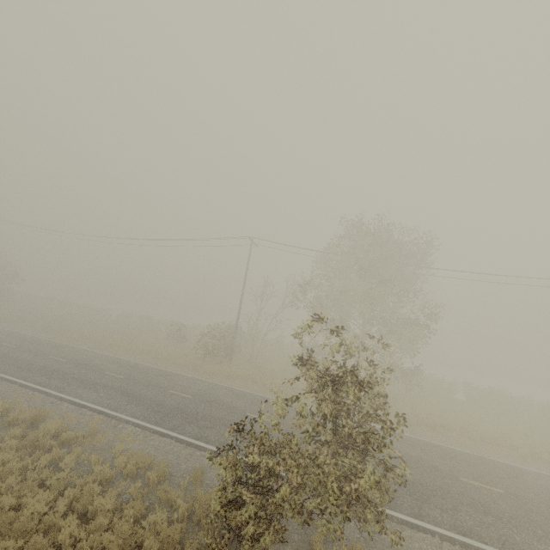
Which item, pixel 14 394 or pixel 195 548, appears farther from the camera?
pixel 14 394

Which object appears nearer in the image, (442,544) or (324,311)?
(442,544)

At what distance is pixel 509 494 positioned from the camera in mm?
11016

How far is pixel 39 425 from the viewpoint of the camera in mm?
10305

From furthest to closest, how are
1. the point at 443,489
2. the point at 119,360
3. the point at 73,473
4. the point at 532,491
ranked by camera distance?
the point at 119,360 > the point at 532,491 > the point at 443,489 > the point at 73,473

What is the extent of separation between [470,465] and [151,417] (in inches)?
600

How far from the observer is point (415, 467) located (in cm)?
1195

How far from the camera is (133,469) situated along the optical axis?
30.5 ft

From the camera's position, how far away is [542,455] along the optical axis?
15.3 metres

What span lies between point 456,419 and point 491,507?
11304 mm

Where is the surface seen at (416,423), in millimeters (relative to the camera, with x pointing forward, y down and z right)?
(17516, 9442, 9004)

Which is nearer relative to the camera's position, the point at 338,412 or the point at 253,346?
the point at 338,412

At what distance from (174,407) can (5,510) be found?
7.41 meters

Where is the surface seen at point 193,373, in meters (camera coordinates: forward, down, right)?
(21.27, 7.61, -6.28)

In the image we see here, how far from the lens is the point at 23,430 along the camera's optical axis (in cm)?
1055

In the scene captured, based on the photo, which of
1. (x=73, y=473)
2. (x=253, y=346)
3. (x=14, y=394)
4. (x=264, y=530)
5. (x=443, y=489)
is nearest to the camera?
(x=264, y=530)

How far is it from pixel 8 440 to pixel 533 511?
18963 mm

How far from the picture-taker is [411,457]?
1279cm

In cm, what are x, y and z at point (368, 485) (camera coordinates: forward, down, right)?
(628, 480, 213)

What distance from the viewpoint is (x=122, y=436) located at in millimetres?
11305
